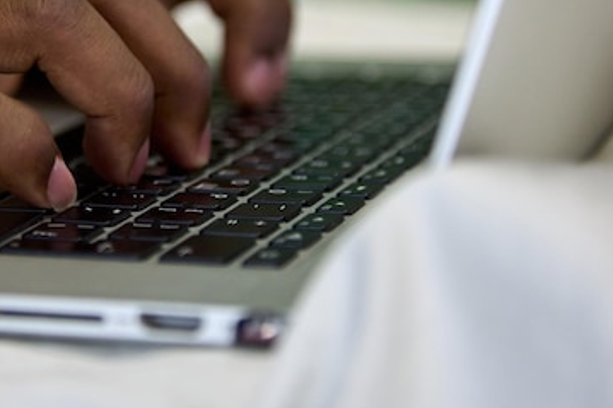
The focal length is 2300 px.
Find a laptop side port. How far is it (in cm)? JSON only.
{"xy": [171, 321], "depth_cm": 52.5}
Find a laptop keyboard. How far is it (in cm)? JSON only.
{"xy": [212, 204], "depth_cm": 64.2}
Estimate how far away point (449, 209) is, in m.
0.518
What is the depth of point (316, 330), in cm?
50.2
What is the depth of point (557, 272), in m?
0.520
